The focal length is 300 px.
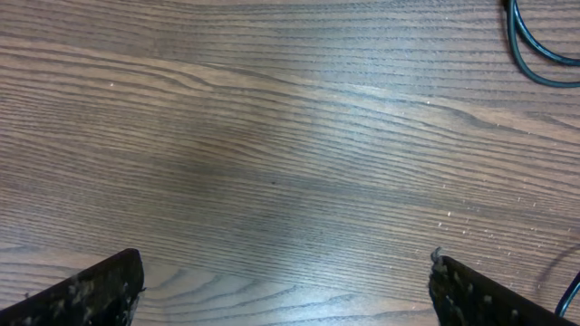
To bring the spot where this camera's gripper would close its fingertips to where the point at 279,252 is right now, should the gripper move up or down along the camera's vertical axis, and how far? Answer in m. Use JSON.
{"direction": "down", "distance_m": 0.038}

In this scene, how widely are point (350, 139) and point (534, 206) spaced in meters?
0.153

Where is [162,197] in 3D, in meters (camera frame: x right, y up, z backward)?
(-0.101, -0.027, -0.232)

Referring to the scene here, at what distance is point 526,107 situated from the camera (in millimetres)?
214

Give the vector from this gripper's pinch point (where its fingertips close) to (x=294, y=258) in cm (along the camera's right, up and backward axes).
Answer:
(0.3, -4.3, -14.3)

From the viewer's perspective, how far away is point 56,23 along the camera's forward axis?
212mm

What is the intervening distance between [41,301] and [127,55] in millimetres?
200

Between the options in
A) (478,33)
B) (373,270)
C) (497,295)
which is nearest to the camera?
(497,295)

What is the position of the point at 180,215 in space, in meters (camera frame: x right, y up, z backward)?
(-0.088, -0.042, -0.234)

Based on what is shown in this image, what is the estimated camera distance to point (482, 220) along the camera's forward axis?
229 mm

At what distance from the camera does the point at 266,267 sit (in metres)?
0.240

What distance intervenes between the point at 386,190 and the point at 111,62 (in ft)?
0.746

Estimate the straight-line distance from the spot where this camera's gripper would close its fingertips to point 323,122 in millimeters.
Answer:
142

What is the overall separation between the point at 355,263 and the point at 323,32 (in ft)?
0.586

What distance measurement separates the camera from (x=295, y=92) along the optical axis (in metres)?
0.216

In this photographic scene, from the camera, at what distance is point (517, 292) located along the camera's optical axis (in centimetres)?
23.8

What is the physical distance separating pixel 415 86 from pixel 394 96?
0.016m

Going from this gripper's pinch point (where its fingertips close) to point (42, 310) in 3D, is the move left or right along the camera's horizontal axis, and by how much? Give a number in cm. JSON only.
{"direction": "left", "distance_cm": 4.9}

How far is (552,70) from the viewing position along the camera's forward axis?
0.209 metres

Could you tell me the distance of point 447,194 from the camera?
0.226 metres

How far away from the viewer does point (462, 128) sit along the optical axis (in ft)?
0.714

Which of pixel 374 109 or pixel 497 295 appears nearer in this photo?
pixel 497 295

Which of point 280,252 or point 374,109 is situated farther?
point 280,252

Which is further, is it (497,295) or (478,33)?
(478,33)

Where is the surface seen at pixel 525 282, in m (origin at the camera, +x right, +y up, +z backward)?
(0.190, -0.096, -0.236)

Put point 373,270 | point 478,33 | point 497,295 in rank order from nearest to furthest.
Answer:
1. point 497,295
2. point 478,33
3. point 373,270

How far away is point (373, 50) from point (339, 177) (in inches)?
3.78
